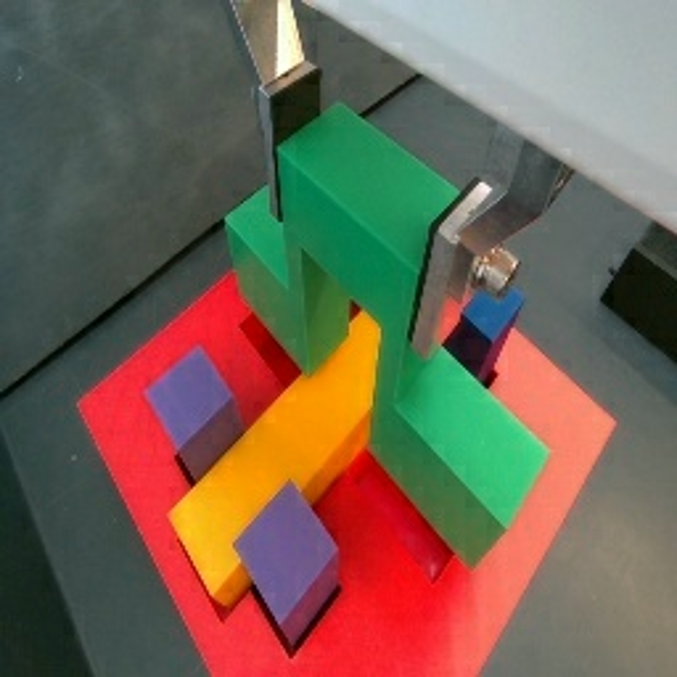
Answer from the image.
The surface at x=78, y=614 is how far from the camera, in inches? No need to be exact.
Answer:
I'd say 10 inches.
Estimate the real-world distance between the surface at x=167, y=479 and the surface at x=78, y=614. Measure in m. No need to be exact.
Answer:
My estimate is 0.09 meters.
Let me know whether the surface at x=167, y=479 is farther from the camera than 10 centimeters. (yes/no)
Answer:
Yes.
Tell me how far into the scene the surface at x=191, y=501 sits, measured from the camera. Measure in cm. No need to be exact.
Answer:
Maybe 19 centimeters.
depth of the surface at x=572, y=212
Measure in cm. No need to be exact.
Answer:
It's 39 centimeters away.
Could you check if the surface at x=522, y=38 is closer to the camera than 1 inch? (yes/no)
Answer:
No.
